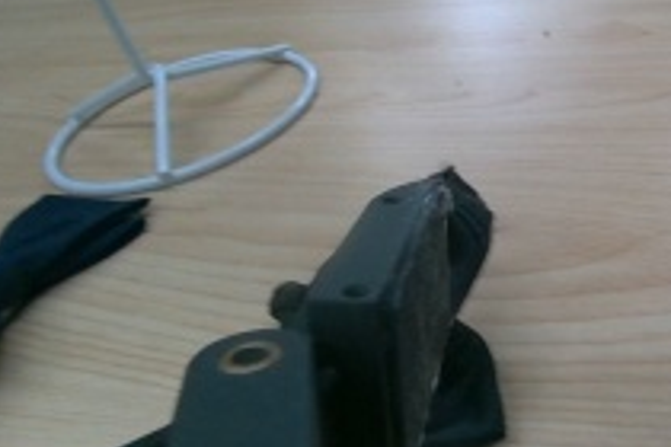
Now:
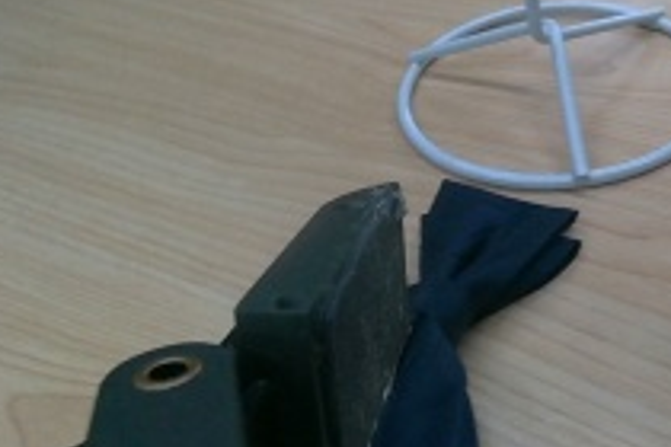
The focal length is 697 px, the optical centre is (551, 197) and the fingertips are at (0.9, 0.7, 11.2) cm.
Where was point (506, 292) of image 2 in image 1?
[66, 262]
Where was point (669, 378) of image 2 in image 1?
[178, 297]
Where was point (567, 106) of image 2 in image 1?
[158, 125]
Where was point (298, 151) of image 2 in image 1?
out of view
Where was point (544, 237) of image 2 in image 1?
[96, 220]
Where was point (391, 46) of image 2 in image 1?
[64, 111]
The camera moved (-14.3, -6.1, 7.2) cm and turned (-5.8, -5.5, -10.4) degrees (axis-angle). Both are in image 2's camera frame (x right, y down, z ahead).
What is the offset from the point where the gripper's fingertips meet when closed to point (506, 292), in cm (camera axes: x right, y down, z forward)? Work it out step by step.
In image 1: (66, 262)
Lens distortion: small
With the camera's turn undone = (66, 262) rotated by (5.8, 5.5, 10.4) degrees = (161, 112)
Disparity in x = 161 - 506 = -345 px
Pixels from centre = 161 - 551 = -390 px
Depth = (focal length * move right - pixels from centre * move ahead) / disparity = (697 * (-14.3) - (-390) * 7.2) / (-345) = (-9967.1 - (-2808)) / (-345) = -7159.1 / (-345) = 20.8 cm
Right of the camera = (x - centre x) * depth / focal length = (506 - 551) * 20.8 / 697 = -1.3 cm
Down from the camera = (y - centre y) * depth / focal length = (292 - 197) * 20.8 / 697 = 2.8 cm
From the fingertips = (right, down, depth) - fingertips = (-1.3, 2.8, 20.8) - (0.9, 0.7, 11.2) = (-2.2, 2.1, 9.6) cm
Would the fingertips close on that exact spot? no
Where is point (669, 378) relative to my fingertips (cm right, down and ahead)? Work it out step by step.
In image 1: (178, 297)
Lens distortion: small
With the camera's turn undone = (178, 297) rotated by (5.8, 5.5, 10.4) degrees = (256, 164)
Disparity in x = 256 - 669 = -413 px
Pixels from centre = 256 - 551 = -295 px
Depth = (focal length * move right - pixels from centre * move ahead) / disparity = (697 * (-14.3) - (-295) * 7.2) / (-413) = (-9967.1 - (-2124)) / (-413) = -7843.1 / (-413) = 19.0 cm
Right of the camera = (x - centre x) * depth / focal length = (669 - 551) * 19.0 / 697 = 3.2 cm
Down from the camera = (y - centre y) * depth / focal length = (378 - 197) * 19.0 / 697 = 4.9 cm
From the fingertips = (right, down, depth) - fingertips = (3.2, 4.9, 19.0) - (0.9, 0.7, 11.2) = (2.3, 4.2, 7.8) cm
Would the fingertips close on that exact spot? no
